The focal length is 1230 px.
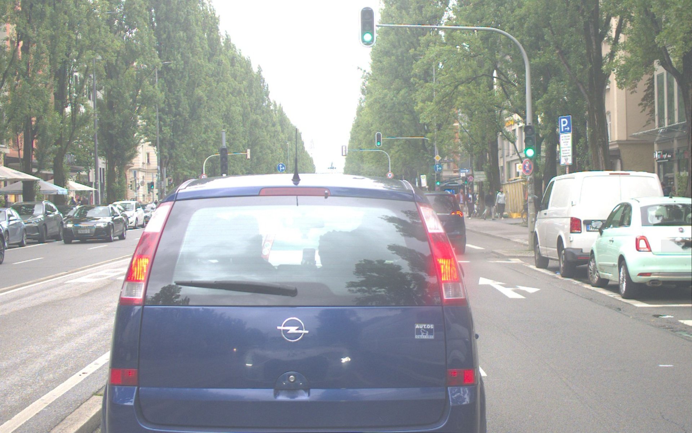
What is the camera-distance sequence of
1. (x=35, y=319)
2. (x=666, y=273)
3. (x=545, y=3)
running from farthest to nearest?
(x=545, y=3) → (x=666, y=273) → (x=35, y=319)

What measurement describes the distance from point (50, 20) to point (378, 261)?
2564 inches

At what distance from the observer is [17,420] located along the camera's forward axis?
7893mm

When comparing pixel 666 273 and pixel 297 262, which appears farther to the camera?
pixel 666 273

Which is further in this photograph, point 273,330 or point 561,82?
point 561,82

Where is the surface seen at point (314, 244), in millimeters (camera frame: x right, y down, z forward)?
(-172, 189, 7323)

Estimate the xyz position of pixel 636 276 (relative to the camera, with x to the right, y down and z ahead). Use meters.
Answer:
(4.27, 0.94, 17.99)

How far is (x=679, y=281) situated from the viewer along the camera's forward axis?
57.9 ft

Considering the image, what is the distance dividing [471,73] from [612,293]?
5475cm

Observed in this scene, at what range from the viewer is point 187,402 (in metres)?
4.94

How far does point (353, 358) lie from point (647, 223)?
1388 centimetres

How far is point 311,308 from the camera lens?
500 centimetres

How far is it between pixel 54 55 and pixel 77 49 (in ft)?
20.8

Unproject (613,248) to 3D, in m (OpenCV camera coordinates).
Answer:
(4.28, 0.57, 19.59)

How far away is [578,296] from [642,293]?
1.10m

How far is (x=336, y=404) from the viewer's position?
4919 millimetres

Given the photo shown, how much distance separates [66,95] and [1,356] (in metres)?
65.8

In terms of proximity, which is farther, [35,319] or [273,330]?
[35,319]

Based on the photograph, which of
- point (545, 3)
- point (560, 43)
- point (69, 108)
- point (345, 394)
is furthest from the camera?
point (69, 108)

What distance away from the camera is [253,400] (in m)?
4.93

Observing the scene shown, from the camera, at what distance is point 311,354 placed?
4.92 meters

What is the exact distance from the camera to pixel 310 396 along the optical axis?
193 inches

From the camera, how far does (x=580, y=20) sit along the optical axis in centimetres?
5019
